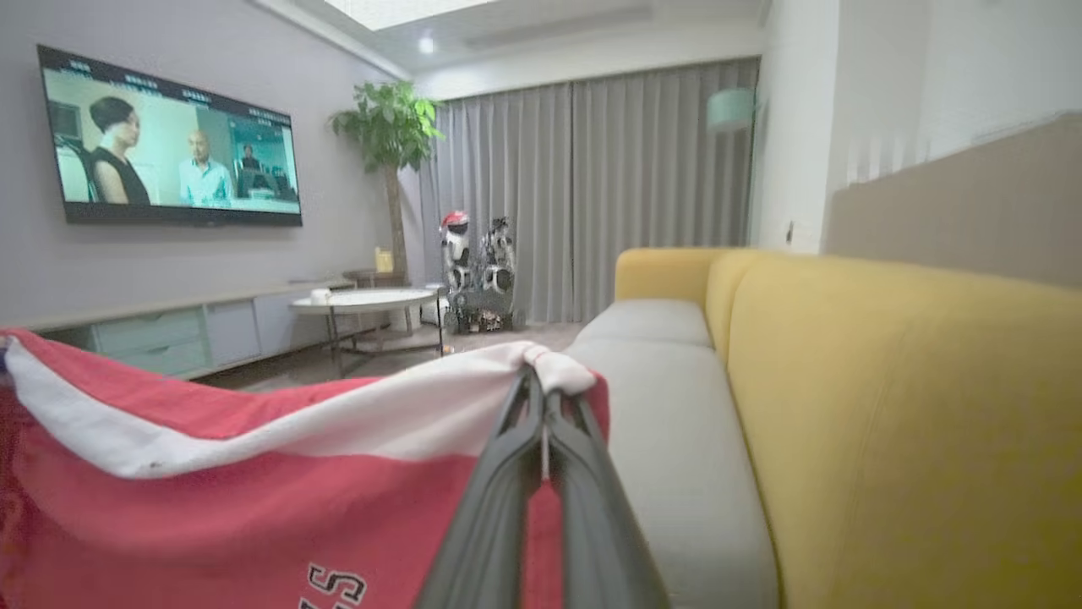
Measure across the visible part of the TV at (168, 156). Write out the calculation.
Real span ≈ 71.1 cm
Edge pixels: (168, 223), (170, 81)
Span in pixels = sqrt((170 - 168)^2 + (223 - 81)^2) = 142 px
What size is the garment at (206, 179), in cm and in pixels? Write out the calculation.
Real span ≈ 22.3 cm
Edge pixels: (206, 164), (206, 205)
Span in pixels = 205 - 164 = 41 px
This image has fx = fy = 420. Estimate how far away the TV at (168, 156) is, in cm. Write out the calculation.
Distance = focal length * real span / span in pixels = 420 * 71.1 / 142 = 210.3 cm
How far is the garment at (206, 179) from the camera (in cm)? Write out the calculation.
Distance = focal length * real span / span in pixels = 420 * 22.3 / 41 = 228.4 cm
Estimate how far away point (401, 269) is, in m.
3.450
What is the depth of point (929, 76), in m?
1.285
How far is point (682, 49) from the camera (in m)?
3.099
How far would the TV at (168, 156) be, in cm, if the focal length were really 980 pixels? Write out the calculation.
Distance = focal length * real span / span in pixels = 980 * 71.1 / 142 = 490.7 cm
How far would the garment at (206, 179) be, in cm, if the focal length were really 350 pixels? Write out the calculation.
Distance = focal length * real span / span in pixels = 350 * 22.3 / 41 = 190.4 cm
